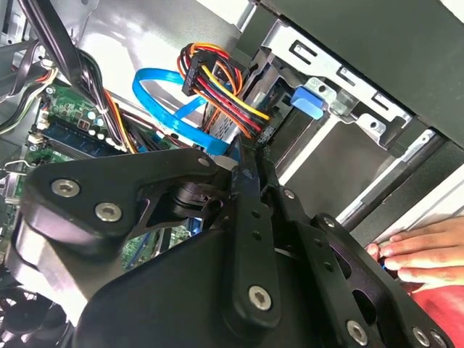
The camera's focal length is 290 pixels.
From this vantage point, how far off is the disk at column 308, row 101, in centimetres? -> 14.0 cm
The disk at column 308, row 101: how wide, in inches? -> 0.4 in
